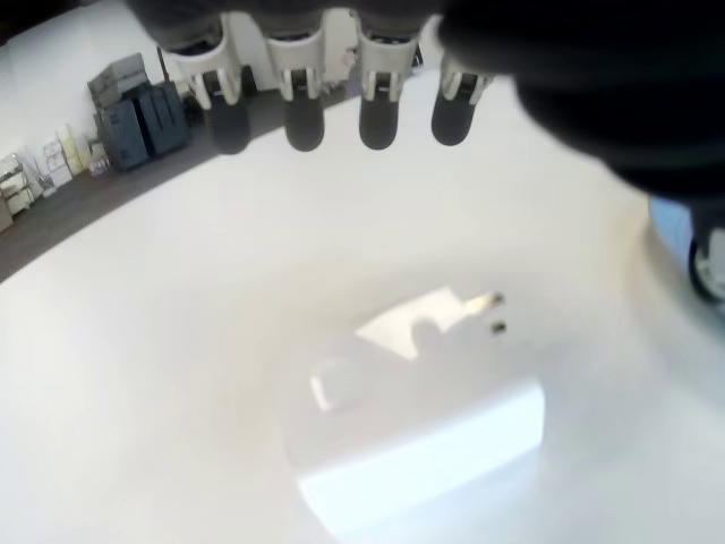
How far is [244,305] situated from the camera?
0.217 metres

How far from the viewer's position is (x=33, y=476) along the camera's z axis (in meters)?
0.142

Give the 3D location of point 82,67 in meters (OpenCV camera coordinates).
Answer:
(-3.048, -2.343, 3.979)

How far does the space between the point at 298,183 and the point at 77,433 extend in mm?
249

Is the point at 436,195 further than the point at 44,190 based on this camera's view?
No

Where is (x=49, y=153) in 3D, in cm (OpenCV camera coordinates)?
(-344.0, -141.3, 413.2)

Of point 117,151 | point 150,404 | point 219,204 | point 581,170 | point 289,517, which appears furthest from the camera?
point 117,151

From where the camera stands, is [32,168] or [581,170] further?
[32,168]

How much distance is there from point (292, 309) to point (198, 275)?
0.084 meters

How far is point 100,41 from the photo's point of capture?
3.969 metres

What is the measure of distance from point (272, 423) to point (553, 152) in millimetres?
262

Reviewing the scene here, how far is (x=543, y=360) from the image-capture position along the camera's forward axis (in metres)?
0.143

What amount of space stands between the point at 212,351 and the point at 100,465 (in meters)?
0.070

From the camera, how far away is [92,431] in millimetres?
161

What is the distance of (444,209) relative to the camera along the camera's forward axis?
10.14 inches

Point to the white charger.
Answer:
(421,428)

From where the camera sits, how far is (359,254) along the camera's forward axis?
0.234m

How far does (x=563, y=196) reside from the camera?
0.784ft
